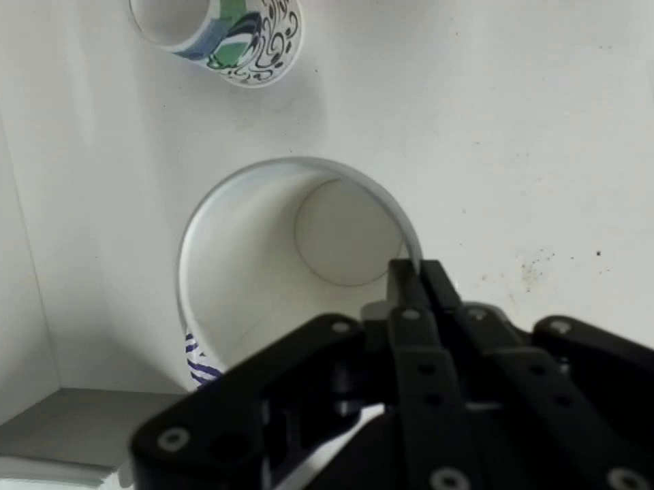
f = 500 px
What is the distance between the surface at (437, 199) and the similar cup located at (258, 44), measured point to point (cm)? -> 16.9 cm
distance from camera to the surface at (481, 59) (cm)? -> 34.9 cm
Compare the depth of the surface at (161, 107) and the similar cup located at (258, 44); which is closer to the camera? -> The similar cup located at (258, 44)
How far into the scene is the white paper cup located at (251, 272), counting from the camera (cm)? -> 23.2 cm
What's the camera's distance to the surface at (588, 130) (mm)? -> 340 mm
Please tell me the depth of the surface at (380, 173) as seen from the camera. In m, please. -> 0.387 m
